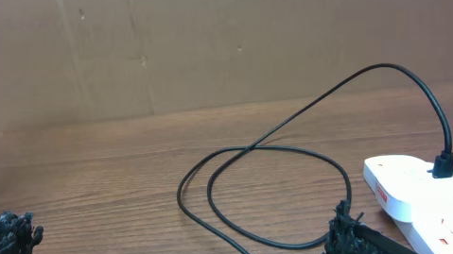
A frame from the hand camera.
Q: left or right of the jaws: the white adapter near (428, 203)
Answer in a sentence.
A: To line up with the white adapter near (428, 203), the gripper must shift right.
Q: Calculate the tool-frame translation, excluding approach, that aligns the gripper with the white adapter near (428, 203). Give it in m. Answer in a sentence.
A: The sideways and vertical offset from the gripper's axis to the white adapter near (428, 203) is 0.214 m to the right and 0.106 m down.
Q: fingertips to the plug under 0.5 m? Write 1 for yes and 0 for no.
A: 1
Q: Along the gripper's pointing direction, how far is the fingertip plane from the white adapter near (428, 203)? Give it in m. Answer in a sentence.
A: Depth-wise, along the approach, the white adapter near (428, 203) lies in front of the fingers by 0.139 m.
